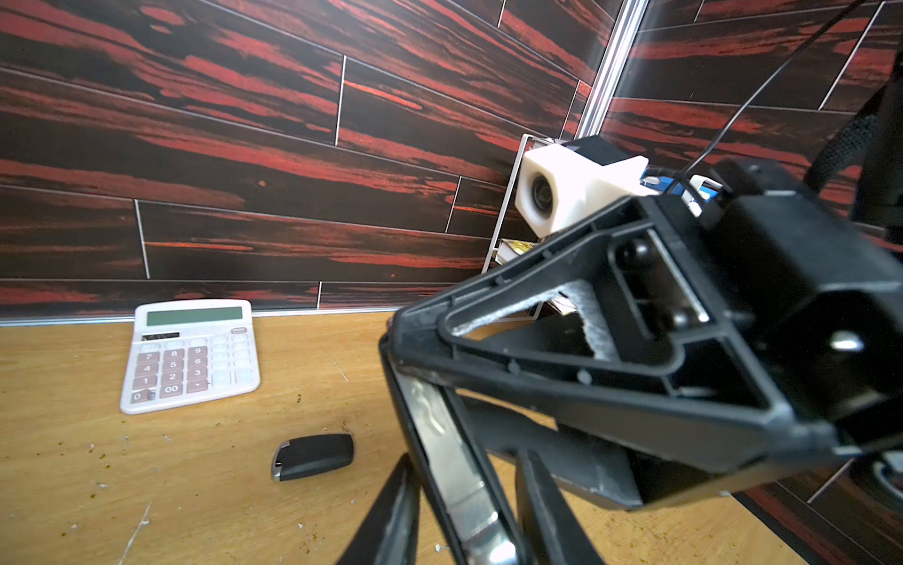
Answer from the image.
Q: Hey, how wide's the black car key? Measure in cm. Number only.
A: 3.8
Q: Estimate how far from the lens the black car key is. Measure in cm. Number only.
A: 32.1
